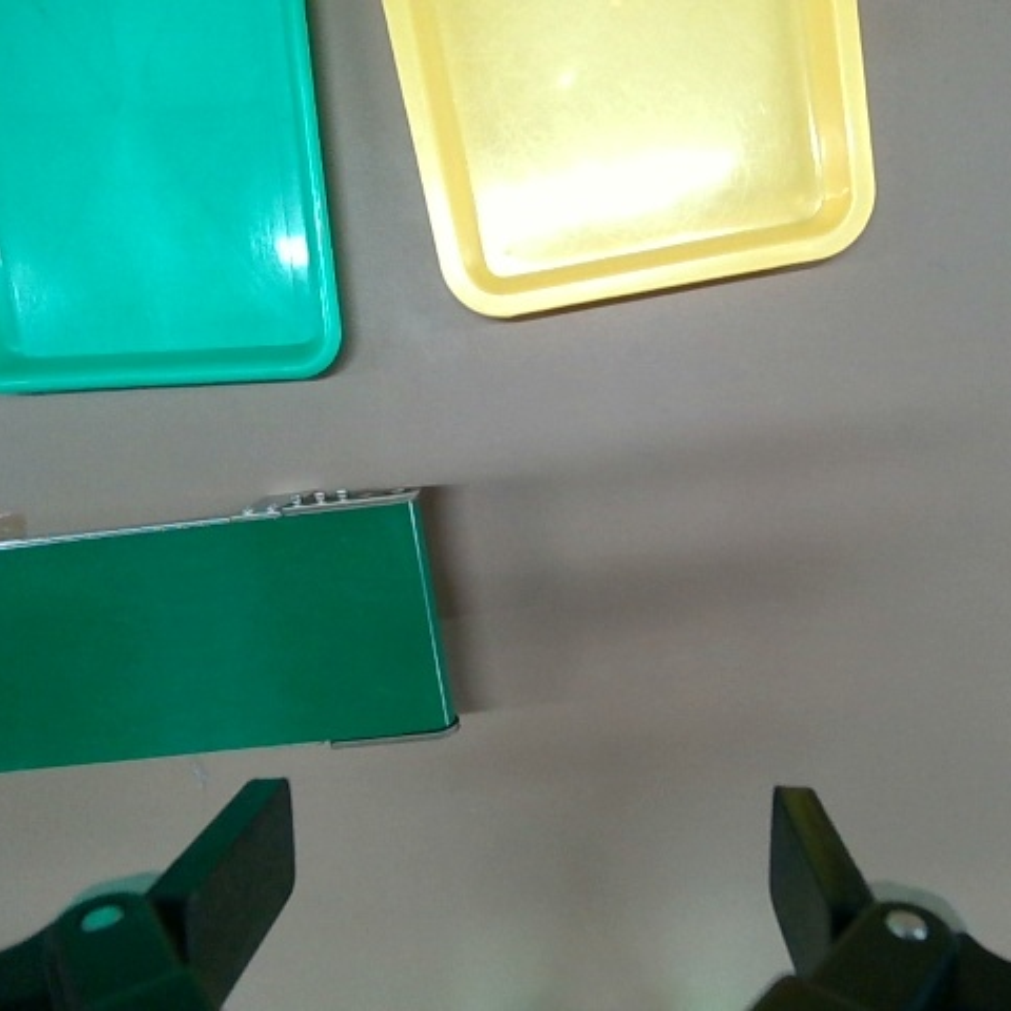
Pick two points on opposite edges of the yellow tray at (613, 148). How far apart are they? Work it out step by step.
True span ≈ 26.5 cm
Edge pixels: (420, 161), (866, 114)
Apparent span = √((866 - 420)² + (161 - 114)²) = 448 px
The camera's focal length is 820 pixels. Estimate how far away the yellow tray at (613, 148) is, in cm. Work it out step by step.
Depth = focal length × true span / apparent span = 820 × 26.5 / 448 = 48.5 cm
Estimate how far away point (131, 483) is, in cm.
55.6
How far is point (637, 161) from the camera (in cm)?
50.5
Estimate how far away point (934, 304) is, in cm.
52.1
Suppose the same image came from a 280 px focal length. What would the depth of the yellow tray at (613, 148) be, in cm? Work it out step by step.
Depth = focal length × true span / apparent span = 280 × 26.5 / 448 = 16.6 cm
